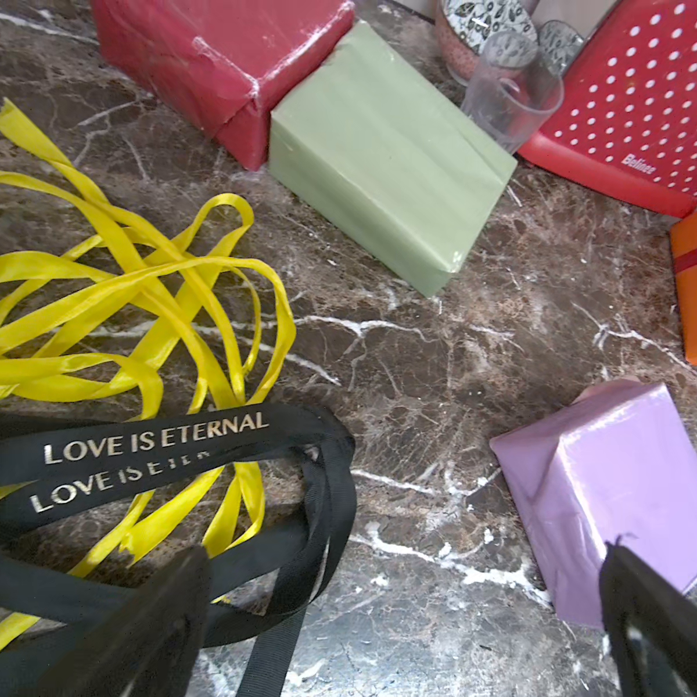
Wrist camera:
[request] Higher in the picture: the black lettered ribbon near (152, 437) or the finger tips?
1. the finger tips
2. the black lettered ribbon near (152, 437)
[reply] 2
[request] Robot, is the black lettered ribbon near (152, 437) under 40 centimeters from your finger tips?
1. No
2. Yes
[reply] 2
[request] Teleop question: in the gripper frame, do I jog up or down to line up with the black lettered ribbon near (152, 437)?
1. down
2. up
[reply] 1
